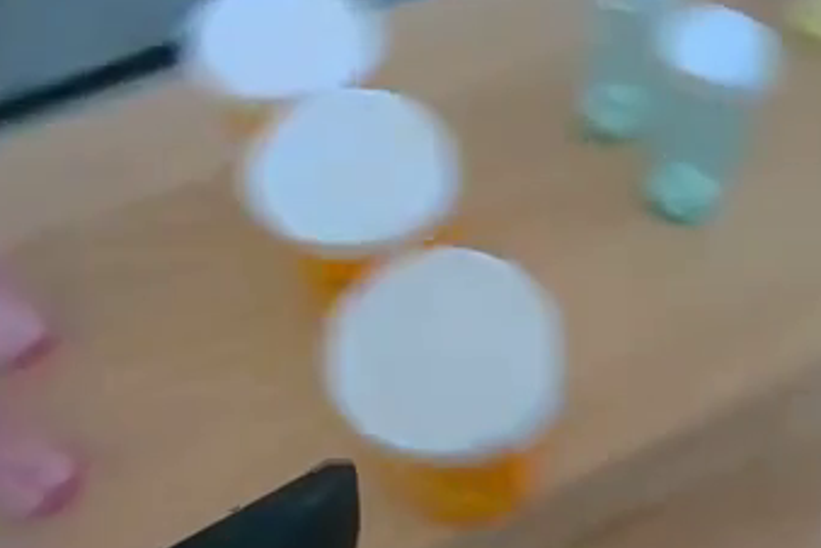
Sorting the white cap at pixel <444, 357> and the small greenish bottle at pixel <718, 49> by pixel row counted from the top, smallest first, which ends up first in the list: the white cap at pixel <444, 357> or the small greenish bottle at pixel <718, 49>?
the small greenish bottle

Which side of the small greenish bottle at pixel <718, 49> is the inner side, facing the white cap at pixel <444, 357>, in the image, left or right?
left

Would a person facing the camera see the white cap at pixel <444, 357> to the right of the small greenish bottle at pixel <718, 49>?
yes

If you cropped rows off the top of the photo one at a time, which of the white cap at pixel <444, 357> or the small greenish bottle at pixel <718, 49> would disappear first?
the small greenish bottle

